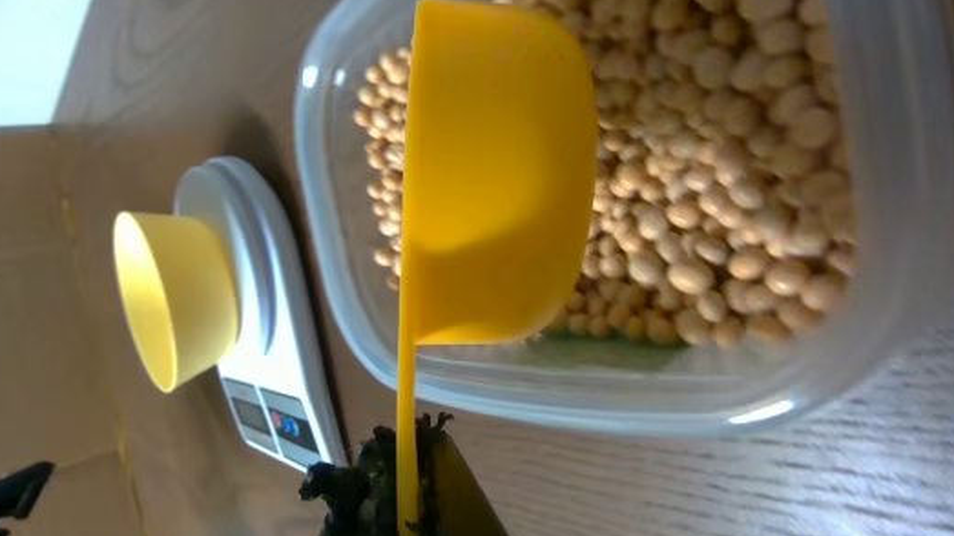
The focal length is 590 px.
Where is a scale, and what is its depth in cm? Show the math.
Location: (272, 363)
Endpoints: (217, 157), (300, 469)
Apparent span = √((300 - 217)² + (469 - 157)²) = 323 px
Real span ≈ 21.7 cm
Distance = focal length × real span / apparent span = 590 × 21.7 / 323 = 39.6 cm
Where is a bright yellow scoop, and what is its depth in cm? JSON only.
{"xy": [502, 119], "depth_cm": 10.0}
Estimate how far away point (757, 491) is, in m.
0.17
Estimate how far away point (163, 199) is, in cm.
58.2
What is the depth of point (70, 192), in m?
1.00
